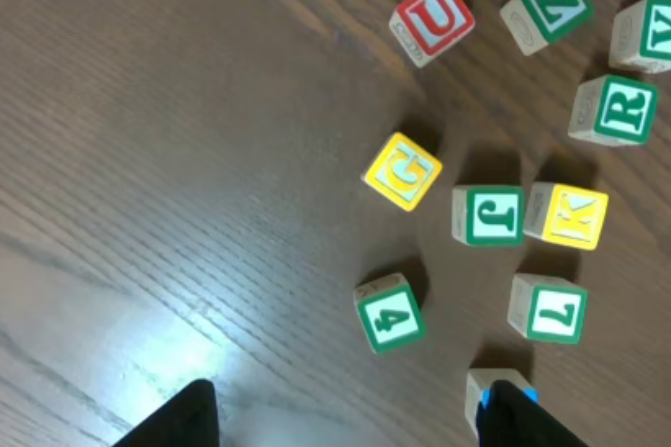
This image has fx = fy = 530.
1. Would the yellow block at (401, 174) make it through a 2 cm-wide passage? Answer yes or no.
no
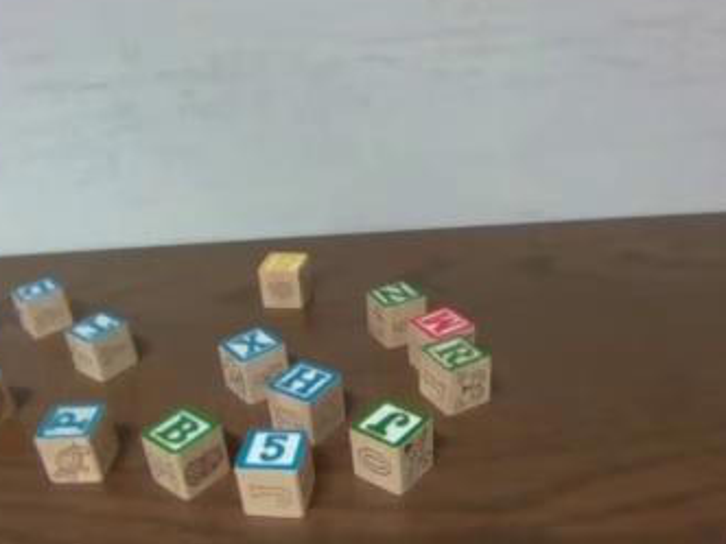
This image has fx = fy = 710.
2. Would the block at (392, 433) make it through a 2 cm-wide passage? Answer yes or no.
no
